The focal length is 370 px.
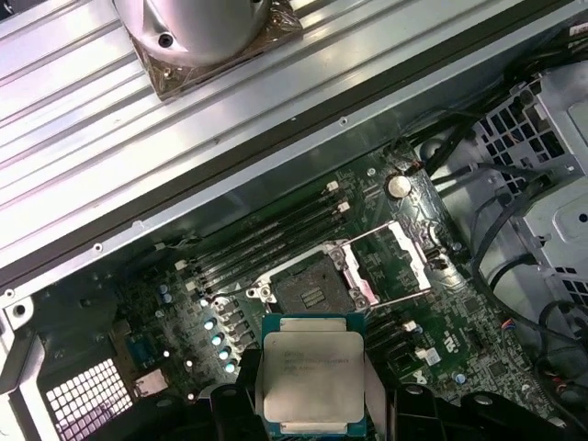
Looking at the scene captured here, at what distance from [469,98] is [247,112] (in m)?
0.207

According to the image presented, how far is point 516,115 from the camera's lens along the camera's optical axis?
28.0cm

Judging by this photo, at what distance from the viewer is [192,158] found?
36.1 cm

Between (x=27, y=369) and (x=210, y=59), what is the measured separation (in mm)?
291

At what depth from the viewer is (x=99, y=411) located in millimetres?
247

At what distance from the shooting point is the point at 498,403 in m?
0.103

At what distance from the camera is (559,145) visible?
10.06 inches

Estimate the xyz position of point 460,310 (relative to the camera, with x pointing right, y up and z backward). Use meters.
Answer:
(0.149, -0.075, -0.320)

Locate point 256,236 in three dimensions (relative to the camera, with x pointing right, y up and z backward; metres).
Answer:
(-0.031, -0.011, -0.326)

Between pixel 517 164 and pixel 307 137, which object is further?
pixel 517 164

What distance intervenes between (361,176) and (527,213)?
13.4cm

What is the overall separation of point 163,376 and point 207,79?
279mm

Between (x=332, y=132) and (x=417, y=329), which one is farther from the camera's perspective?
(x=417, y=329)

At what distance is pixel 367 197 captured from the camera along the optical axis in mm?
329

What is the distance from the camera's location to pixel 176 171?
36.1 cm

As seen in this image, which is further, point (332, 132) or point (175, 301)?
point (175, 301)

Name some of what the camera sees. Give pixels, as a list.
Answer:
- cpu cover (405, 262)

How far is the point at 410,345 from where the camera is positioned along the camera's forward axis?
0.312 m
